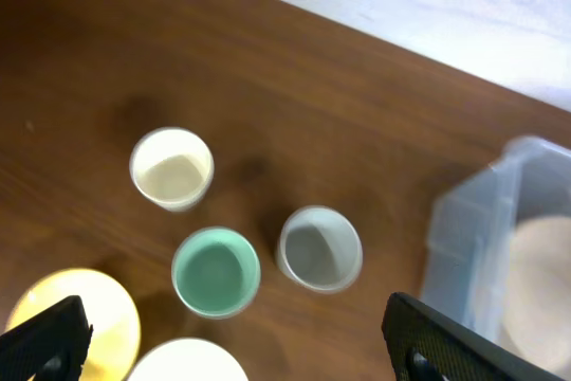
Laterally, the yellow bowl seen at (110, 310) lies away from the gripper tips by 13.8 cm left.
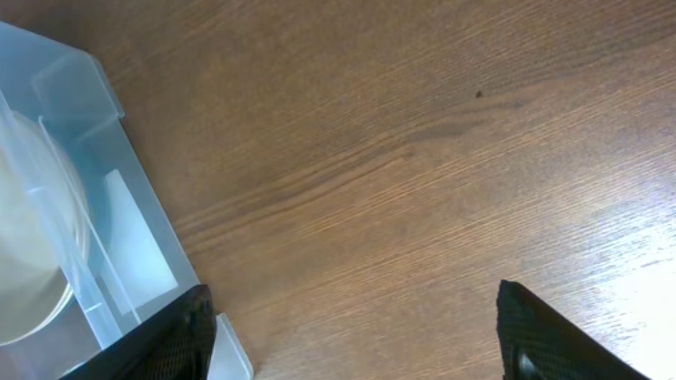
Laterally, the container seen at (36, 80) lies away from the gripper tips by 22.8 cm left.
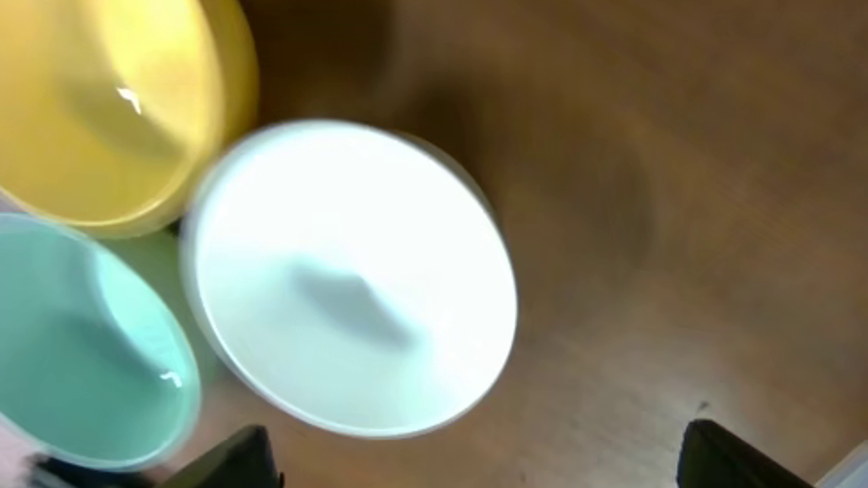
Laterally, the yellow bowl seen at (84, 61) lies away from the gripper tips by 16.4 cm left.
